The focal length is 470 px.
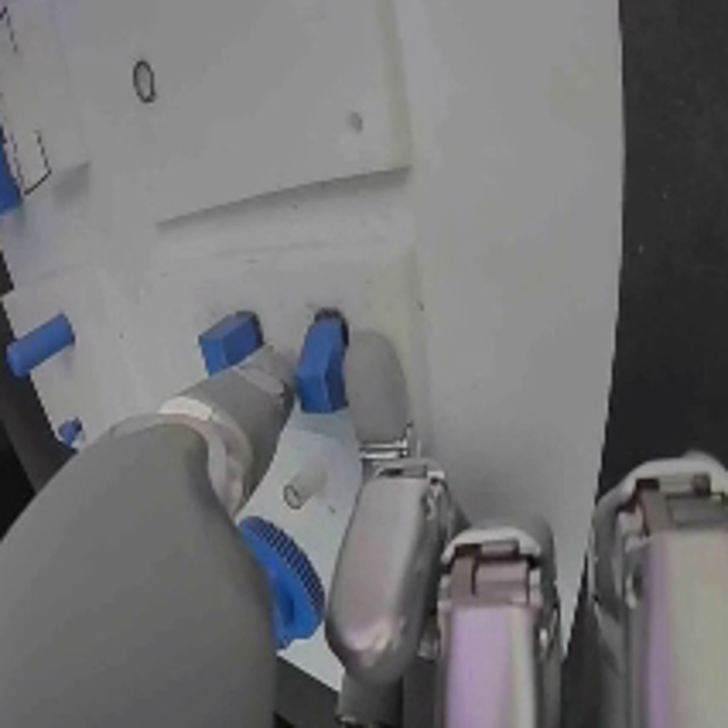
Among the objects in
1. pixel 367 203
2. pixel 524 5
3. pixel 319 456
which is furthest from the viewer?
pixel 319 456

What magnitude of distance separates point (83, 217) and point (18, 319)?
13.3cm

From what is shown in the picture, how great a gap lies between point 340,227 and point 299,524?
11.0 centimetres

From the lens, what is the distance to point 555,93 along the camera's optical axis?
94 millimetres

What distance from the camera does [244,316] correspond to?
0.152 m

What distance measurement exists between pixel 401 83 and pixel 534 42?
0.033 meters

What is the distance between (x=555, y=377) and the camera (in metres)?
0.117

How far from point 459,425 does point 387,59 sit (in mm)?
83

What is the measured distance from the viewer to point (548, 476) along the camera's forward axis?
5.02 inches

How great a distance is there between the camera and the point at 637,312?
10.1 centimetres

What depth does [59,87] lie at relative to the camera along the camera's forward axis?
0.548ft

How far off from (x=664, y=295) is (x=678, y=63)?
41mm

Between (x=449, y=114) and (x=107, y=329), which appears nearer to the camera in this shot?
(x=449, y=114)

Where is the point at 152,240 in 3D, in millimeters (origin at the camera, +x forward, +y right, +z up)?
(183, -88, 44)

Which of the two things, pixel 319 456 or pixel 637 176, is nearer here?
pixel 637 176

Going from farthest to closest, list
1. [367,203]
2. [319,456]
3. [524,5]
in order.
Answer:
[319,456] → [367,203] → [524,5]

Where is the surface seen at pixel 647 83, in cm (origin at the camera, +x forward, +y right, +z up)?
(8.3, 5.9, 4.9)

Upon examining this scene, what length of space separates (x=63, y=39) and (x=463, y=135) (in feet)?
0.568

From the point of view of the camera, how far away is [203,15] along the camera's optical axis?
0.404ft

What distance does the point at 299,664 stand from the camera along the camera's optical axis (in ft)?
0.873

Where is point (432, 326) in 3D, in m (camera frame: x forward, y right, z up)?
(0.131, 0.019, 0.009)

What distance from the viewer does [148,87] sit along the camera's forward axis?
14.5cm
